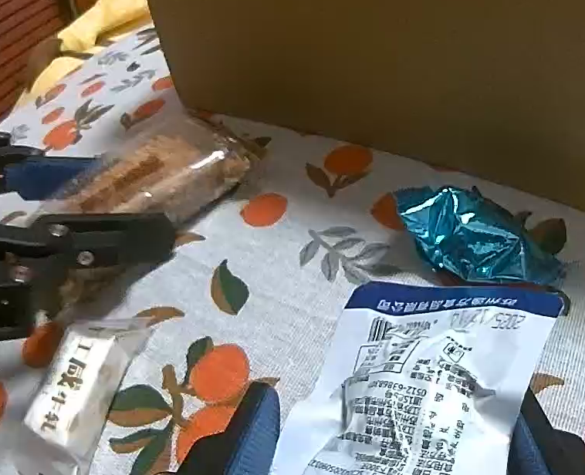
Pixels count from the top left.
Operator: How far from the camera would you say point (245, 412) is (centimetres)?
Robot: 10.4
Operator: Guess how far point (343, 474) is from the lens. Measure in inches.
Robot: 3.8
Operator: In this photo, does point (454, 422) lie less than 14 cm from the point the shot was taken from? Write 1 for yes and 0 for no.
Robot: 1
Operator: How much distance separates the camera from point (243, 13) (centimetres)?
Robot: 19.0
